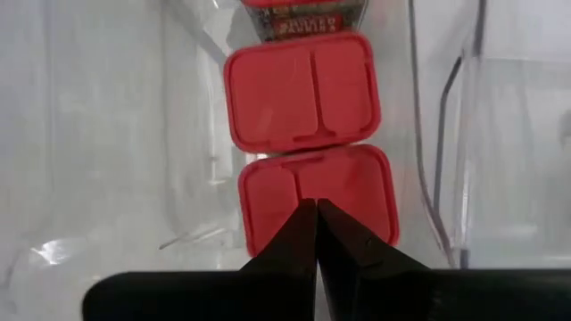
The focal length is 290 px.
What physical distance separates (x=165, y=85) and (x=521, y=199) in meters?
0.274

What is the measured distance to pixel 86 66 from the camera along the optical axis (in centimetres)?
23.3

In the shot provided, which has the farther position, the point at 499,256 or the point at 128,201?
the point at 128,201

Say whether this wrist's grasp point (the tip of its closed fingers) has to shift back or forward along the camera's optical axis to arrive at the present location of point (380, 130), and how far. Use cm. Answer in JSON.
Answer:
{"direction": "forward", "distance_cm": 9.9}

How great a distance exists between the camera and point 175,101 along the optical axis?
0.735 feet

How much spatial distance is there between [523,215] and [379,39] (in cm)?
15.9

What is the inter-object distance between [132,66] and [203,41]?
62 millimetres

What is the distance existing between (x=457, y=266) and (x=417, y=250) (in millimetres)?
29

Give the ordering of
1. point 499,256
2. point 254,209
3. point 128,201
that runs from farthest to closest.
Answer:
point 128,201
point 499,256
point 254,209

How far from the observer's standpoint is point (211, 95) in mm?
221

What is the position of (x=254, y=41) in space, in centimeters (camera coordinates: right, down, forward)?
(-2.7, -9.2, 21.9)

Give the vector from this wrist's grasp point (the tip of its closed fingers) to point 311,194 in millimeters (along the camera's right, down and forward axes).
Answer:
(-1, -5, 10)

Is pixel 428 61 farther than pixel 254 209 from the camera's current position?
Yes

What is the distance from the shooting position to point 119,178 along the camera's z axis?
0.226 meters

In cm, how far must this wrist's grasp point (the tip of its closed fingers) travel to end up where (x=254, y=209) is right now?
2.8

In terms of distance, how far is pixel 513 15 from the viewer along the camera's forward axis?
202 millimetres

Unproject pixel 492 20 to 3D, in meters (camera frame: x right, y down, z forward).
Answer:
(0.145, -0.100, 0.203)

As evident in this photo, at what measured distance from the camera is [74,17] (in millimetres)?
236

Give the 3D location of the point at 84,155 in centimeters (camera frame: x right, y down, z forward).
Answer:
(-16.6, -0.5, 23.0)

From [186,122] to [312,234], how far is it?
0.178 m

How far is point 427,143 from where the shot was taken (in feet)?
0.671

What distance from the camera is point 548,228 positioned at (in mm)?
195

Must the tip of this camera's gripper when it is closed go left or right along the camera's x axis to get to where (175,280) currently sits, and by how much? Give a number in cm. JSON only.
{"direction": "left", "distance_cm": 2.4}

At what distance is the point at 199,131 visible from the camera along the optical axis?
8.72 inches

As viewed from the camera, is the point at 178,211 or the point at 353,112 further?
the point at 178,211

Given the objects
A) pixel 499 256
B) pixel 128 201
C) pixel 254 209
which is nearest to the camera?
pixel 254 209

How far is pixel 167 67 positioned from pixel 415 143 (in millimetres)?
197
